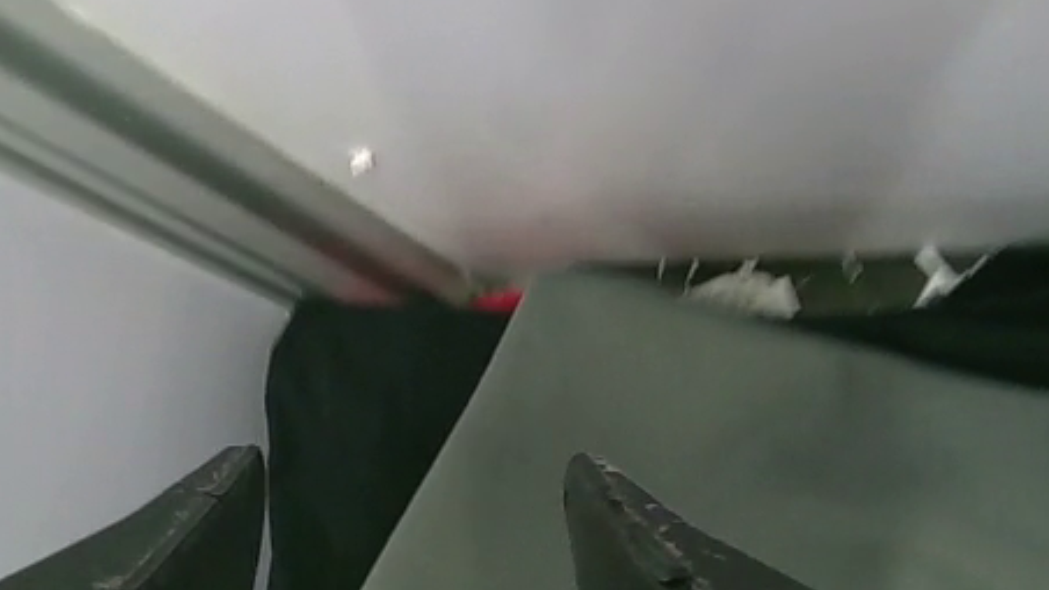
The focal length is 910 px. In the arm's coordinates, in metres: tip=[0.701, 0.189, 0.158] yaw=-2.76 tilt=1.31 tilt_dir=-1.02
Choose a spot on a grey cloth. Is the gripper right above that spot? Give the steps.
Grey cloth: at (987, 516)
Where the gripper would land: (526, 526)
Gap right in the picture: about 0.079 m
Gap up in the picture: about -0.005 m
Picture right, in the arm's axes = (cos(yaw), sin(yaw)) = (cos(-2.76), sin(-2.76)) = (-0.928, -0.372)
Picture up, in the arm's axes = (-sin(yaw), cos(yaw)) = (0.372, -0.928)
Move = gap right * picture right + gap up * picture up = 0.079 * (-0.928, -0.372) + (-0.005) * (0.372, -0.928) = (-0.075, -0.025) m
Target = tip + move = (0.701, 0.189) + (-0.075, -0.025) = (0.626, 0.164) m
Distance to move = sqrt((-0.075)^2 + (-0.025)^2) = 0.079 m
Lined up (within 0.02 m)? 0.079 >= 0.02, so no
